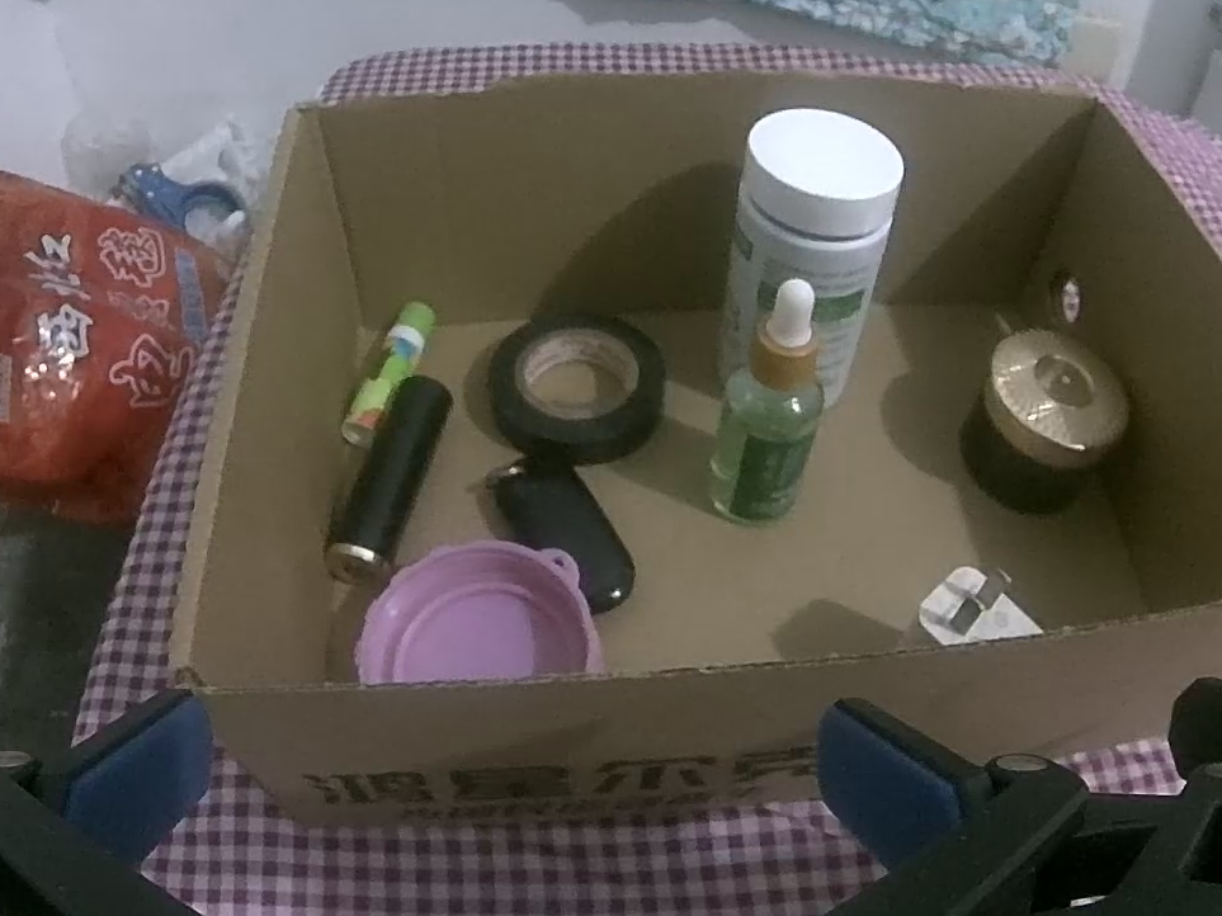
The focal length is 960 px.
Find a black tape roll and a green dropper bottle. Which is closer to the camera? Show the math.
Black tape roll: pixel (585, 431), depth ≈ 31.4 cm
Green dropper bottle: pixel (768, 426), depth ≈ 26.6 cm
Comparison: 26.6 < 31.4
Closer to the camera: green dropper bottle
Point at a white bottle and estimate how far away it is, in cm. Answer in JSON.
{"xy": [817, 192], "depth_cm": 25.1}
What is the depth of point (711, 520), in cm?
30.6
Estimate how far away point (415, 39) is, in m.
0.934
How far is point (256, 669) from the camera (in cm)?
21.2
